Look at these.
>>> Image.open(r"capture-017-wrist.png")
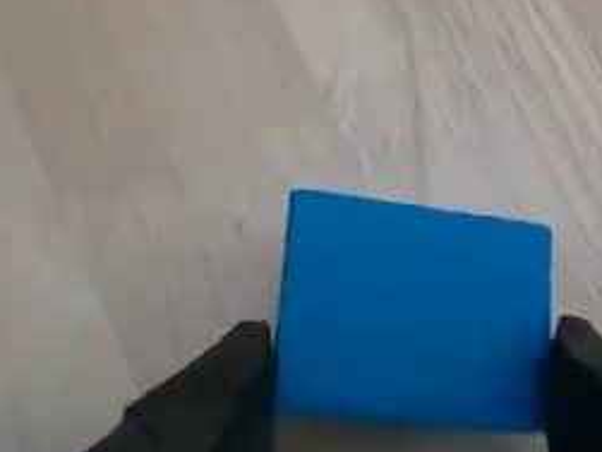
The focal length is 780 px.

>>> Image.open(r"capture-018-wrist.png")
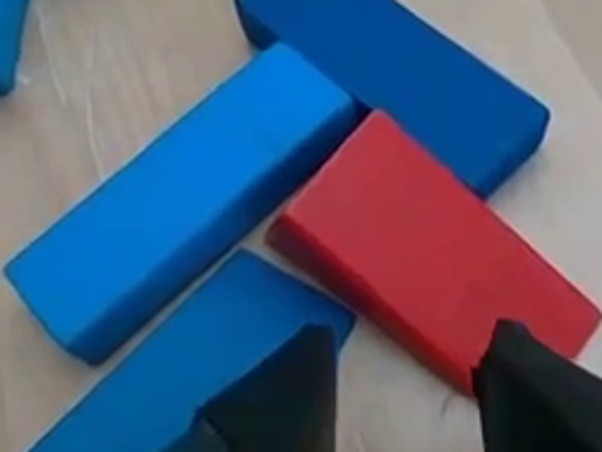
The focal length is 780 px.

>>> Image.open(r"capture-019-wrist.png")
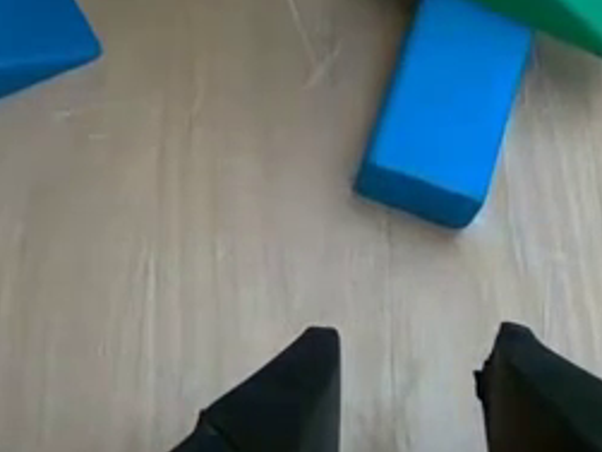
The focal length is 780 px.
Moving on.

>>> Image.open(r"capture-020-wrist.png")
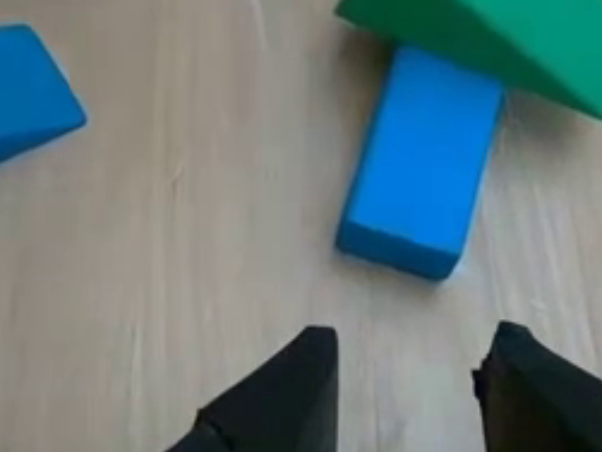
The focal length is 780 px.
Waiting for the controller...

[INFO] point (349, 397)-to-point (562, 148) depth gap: 28 mm
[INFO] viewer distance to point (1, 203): 161 mm
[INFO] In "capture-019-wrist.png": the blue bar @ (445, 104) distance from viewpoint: 152 mm
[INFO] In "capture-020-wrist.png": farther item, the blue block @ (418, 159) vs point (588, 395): the blue block @ (418, 159)
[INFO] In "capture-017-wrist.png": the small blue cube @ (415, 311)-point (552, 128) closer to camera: the small blue cube @ (415, 311)
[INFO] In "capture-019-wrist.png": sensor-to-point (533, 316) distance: 153 mm
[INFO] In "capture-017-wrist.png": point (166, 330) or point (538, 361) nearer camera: point (538, 361)
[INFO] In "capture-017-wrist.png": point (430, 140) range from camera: 130 mm
